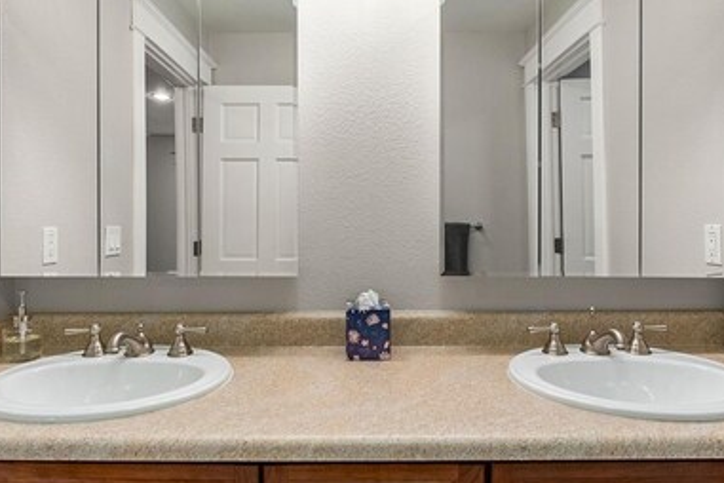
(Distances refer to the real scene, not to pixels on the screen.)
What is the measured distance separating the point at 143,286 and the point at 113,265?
115 mm

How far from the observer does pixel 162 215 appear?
5.19 ft

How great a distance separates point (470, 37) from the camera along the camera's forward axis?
154cm

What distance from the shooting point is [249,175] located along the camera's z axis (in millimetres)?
1576

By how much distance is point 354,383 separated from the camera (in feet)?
4.34

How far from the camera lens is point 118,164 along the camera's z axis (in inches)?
61.6

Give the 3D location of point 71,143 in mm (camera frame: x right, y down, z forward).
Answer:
(-743, -253, 1553)

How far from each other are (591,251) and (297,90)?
34.4 inches

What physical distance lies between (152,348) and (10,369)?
307 millimetres

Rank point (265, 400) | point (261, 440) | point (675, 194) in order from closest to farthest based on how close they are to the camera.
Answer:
point (261, 440)
point (265, 400)
point (675, 194)

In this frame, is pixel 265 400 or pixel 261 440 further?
pixel 265 400

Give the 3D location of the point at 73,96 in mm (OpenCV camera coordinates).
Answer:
(-739, -375, 1547)

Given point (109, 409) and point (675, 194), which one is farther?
point (675, 194)

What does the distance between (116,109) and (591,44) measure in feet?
4.04

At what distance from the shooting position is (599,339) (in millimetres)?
1504

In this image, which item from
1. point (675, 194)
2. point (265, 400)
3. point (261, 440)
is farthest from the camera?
point (675, 194)

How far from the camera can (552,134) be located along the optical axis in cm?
154

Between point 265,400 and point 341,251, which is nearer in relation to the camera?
point 265,400

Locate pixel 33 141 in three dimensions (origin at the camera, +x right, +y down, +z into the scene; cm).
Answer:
(-83, -26, 154)

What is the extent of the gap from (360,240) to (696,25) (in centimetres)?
102

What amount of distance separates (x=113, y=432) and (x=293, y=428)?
0.31 meters

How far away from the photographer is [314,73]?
5.20 feet

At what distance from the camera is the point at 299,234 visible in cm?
162
